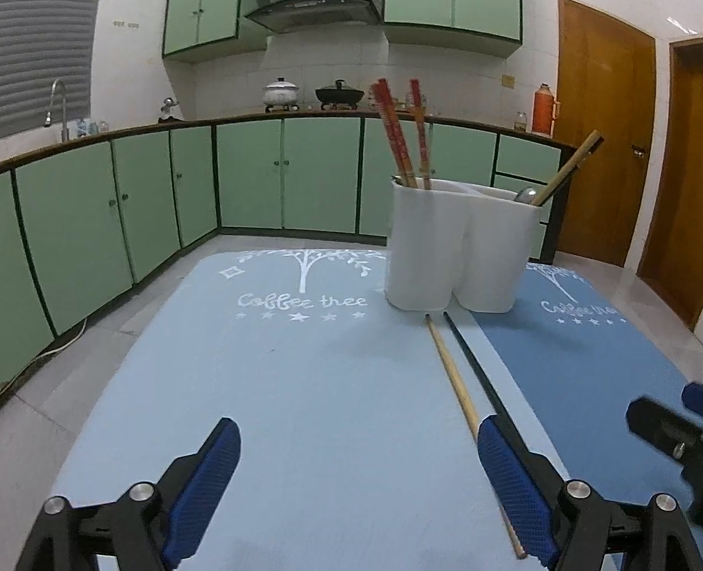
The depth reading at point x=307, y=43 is seven feet.
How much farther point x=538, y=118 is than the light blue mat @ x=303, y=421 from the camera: five feet.
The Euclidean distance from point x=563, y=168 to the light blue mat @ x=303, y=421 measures one foot.
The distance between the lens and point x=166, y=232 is five feet.
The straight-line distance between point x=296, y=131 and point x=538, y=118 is five feet.
